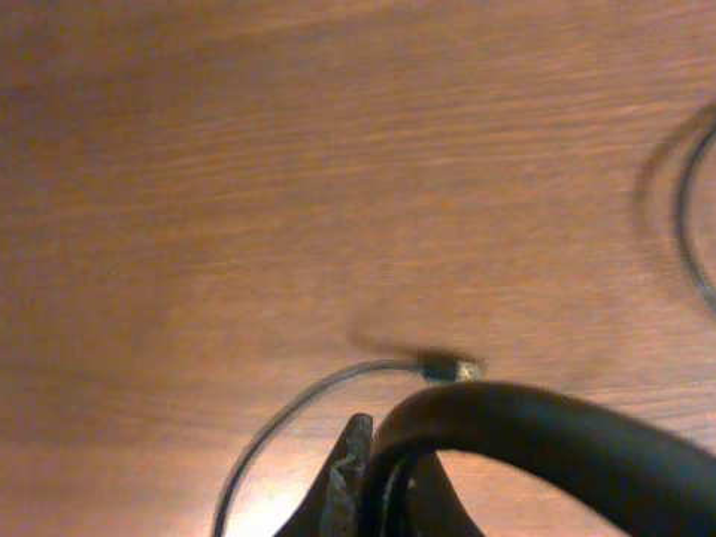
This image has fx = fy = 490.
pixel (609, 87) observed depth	26.0 cm.
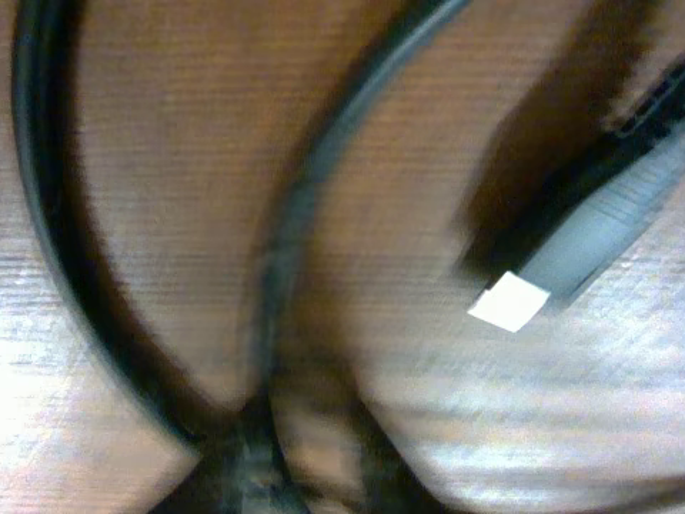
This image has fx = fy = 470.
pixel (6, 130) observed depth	6.9 cm.
